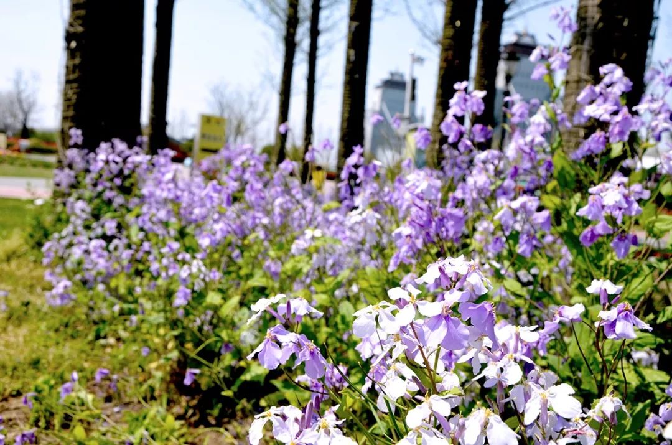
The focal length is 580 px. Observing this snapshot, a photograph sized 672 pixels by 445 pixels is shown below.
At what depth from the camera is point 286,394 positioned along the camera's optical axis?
1.76 metres

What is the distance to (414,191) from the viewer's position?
1959mm

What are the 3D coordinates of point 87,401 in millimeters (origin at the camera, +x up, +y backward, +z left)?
(-745, -2430, 1038)

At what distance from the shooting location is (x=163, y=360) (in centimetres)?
278

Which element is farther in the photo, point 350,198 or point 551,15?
point 350,198

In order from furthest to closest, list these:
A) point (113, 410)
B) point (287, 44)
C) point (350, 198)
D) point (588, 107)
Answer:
point (287, 44)
point (350, 198)
point (113, 410)
point (588, 107)

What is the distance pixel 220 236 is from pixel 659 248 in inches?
72.8

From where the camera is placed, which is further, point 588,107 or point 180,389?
point 180,389

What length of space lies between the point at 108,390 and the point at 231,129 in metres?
31.2

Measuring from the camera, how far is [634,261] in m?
2.05

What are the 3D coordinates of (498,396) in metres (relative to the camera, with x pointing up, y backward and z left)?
(-0.30, -0.99, -0.28)

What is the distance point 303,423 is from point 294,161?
2001 mm

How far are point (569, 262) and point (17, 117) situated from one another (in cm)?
7628

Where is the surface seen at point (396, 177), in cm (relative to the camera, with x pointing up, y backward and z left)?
(21, -276, -29)

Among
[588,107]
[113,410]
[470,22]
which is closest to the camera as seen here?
[588,107]

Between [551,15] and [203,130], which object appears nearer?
[551,15]

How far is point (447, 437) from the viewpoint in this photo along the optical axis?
3.27ft

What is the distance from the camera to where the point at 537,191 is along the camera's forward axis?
111 inches

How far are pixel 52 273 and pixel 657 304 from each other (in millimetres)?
4264

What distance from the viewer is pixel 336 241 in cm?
268

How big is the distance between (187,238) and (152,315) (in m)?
0.43

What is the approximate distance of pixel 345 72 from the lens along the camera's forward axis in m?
7.47

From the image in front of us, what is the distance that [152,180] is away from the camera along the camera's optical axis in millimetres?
3861
